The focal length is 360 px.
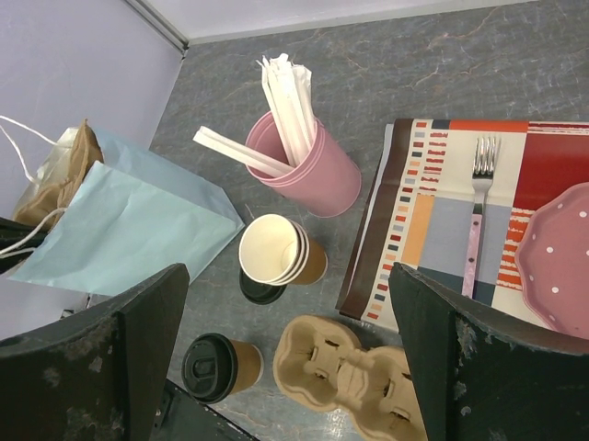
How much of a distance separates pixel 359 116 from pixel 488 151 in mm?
206

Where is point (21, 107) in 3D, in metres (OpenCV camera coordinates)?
(-0.530, -0.222, 0.696)

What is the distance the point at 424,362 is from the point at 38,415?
9.9cm

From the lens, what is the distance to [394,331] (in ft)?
1.49

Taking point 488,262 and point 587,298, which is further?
point 488,262

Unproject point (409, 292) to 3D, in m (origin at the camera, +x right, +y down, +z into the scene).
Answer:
(0.040, 0.025, 0.125)

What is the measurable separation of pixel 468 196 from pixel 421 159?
8.6cm

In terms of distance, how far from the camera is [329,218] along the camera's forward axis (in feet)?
1.83

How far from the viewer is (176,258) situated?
0.59 meters

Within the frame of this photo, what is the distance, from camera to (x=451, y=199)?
18.63 inches

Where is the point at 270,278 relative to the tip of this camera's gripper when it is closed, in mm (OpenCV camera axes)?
(-28, 55, 325)

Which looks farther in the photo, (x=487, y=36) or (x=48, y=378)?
(x=487, y=36)

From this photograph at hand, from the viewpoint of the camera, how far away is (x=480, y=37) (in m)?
0.52

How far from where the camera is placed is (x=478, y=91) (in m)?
0.50

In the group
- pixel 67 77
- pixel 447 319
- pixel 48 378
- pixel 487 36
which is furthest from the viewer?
pixel 67 77

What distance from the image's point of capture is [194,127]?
31.06 inches

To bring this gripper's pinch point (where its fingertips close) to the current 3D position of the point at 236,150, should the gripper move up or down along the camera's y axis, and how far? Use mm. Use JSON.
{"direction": "up", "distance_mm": 109}

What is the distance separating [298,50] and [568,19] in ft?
1.39

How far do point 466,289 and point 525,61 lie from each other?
1.053 ft

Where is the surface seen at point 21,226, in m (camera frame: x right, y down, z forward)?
(-0.325, 0.006, 0.427)

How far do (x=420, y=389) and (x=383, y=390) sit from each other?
34.7 centimetres

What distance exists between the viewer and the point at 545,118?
447 millimetres

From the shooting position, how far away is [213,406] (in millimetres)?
564

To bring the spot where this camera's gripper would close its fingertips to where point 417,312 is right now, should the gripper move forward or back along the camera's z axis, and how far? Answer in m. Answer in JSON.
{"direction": "back", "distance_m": 0.032}

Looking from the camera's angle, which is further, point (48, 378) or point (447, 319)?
point (447, 319)

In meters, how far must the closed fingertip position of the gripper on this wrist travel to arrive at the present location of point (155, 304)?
0.05

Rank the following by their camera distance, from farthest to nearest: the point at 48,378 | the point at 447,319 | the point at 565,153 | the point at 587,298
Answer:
the point at 565,153 > the point at 587,298 > the point at 447,319 > the point at 48,378
